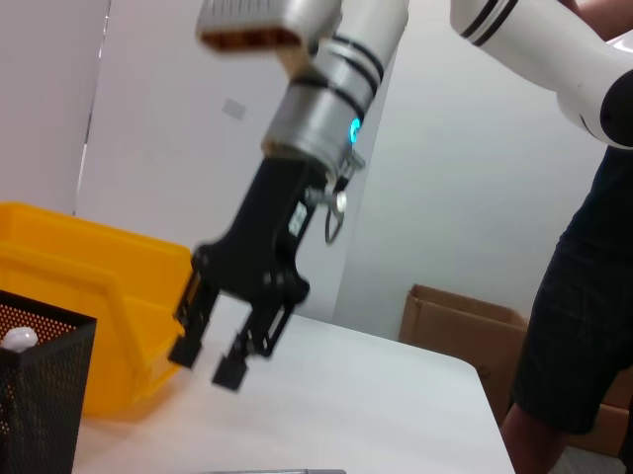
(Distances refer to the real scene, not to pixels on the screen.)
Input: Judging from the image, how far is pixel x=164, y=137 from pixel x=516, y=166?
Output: 2.22 meters
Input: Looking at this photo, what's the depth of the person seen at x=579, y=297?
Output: 1.17 meters
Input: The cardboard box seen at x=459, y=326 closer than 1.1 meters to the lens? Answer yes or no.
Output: no
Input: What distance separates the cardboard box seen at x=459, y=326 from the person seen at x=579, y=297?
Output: 1.31 meters
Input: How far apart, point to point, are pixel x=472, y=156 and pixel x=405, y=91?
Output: 0.42 meters
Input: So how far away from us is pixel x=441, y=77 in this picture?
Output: 2.66 meters
